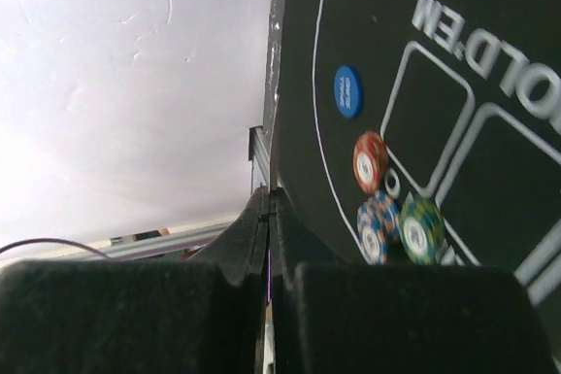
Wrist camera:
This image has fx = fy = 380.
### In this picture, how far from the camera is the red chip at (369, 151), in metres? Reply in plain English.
From the lens, the red chip at (369, 151) is about 0.316 metres away.

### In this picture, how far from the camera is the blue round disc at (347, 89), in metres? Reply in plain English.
The distance from the camera to the blue round disc at (347, 89) is 0.360 metres.

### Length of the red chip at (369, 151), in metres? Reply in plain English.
The physical length of the red chip at (369, 151) comes to roughly 0.052 metres.

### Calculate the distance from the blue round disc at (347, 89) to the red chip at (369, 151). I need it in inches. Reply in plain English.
The distance separating the blue round disc at (347, 89) and the red chip at (369, 151) is roughly 2.9 inches.

